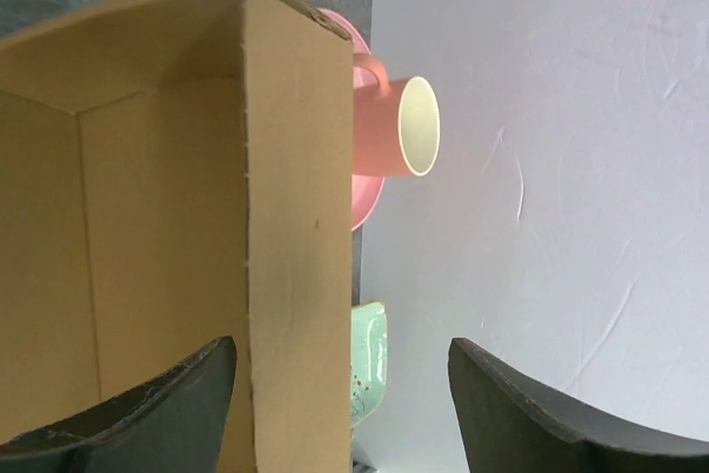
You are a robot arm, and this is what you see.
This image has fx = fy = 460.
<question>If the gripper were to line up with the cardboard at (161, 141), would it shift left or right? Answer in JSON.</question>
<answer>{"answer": "left"}</answer>
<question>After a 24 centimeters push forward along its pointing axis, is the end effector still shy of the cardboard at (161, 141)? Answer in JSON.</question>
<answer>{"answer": false}</answer>
